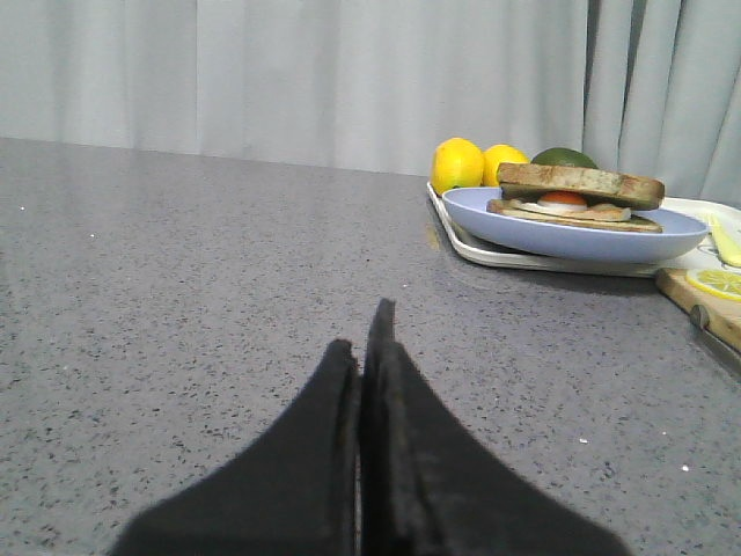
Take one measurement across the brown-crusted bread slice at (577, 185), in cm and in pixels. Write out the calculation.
True span ≈ 13.6 cm
Endpoints: (499, 179), (663, 192)
Span in the image = √((663 − 499)² + (192 − 179)²) = 165 px
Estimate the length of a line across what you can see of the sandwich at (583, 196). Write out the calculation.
True span ≈ 13.5 cm
Endpoints: (501, 188), (659, 205)
Span in the image = √((659 − 501)² + (205 − 188)²) = 159 px
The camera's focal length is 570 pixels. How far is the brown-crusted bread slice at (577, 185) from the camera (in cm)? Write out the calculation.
Distance = focal length × true span / span in the image = 570 × 13.6 / 165 = 47.0 cm
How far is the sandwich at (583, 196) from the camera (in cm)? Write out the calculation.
Distance = focal length × true span / span in the image = 570 × 13.5 / 159 = 48.4 cm
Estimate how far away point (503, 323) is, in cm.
37.5
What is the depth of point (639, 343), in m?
0.37
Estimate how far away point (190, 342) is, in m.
0.32
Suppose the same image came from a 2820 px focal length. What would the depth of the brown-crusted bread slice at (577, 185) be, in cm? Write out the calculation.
Distance = focal length × true span / span in the image = 2820 × 13.6 / 165 = 232.4 cm
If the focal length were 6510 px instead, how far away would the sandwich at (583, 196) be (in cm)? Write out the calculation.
Distance = focal length × true span / span in the image = 6510 × 13.5 / 159 = 552.7 cm
